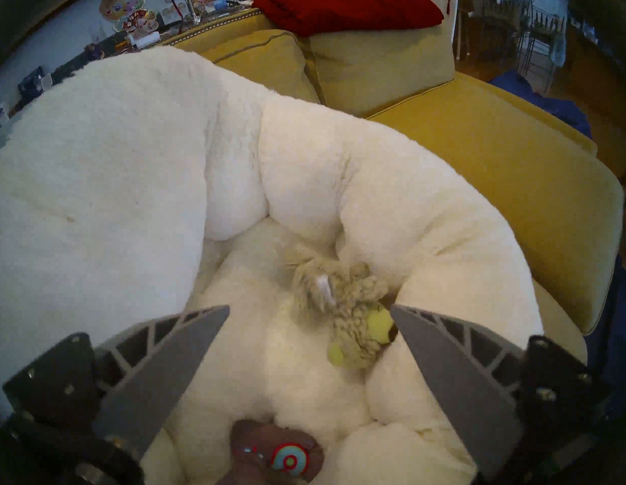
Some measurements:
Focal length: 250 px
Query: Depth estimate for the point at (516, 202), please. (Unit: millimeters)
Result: approx. 421 millimeters
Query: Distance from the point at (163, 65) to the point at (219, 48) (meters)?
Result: approx. 0.437 meters
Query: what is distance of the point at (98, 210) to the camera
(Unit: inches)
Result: approx. 4.7 inches
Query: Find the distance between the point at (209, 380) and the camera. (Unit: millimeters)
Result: approx. 223 millimeters
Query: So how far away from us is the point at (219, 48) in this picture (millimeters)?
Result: approx. 480 millimeters
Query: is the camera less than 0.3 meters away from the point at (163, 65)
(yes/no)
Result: yes
